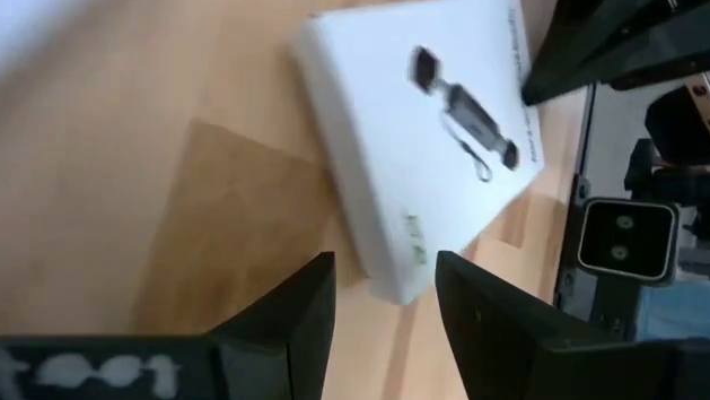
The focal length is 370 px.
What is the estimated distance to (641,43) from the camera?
6.28 inches

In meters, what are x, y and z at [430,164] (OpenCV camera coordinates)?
(0.025, -0.012, 0.122)

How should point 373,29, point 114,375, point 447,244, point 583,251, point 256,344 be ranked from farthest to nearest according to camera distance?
1. point 583,251
2. point 447,244
3. point 373,29
4. point 256,344
5. point 114,375

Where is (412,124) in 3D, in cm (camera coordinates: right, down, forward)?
(1.8, -2.4, 11.6)

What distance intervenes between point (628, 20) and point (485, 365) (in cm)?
17.3

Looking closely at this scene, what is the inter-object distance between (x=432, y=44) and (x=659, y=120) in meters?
0.167

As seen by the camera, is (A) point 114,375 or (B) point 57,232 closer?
(A) point 114,375

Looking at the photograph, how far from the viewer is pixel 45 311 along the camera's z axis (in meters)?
0.074

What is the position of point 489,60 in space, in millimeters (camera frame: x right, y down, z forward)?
(56, -58, 152)

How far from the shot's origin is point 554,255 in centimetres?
22.9

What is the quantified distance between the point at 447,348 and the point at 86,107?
15.6cm

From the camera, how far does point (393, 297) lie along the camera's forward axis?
11.8 cm

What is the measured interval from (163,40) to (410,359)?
0.136 m

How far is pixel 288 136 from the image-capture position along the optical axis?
10.7 centimetres

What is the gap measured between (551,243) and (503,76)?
11.8 centimetres

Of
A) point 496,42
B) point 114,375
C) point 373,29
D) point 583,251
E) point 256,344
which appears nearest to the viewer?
point 114,375

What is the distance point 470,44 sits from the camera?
143mm

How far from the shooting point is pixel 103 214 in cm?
7.9

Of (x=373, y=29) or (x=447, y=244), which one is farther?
(x=447, y=244)

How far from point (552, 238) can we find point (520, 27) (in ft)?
0.414

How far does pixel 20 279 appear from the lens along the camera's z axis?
0.234 feet

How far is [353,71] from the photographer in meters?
0.102

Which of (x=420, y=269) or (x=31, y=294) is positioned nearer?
(x=31, y=294)
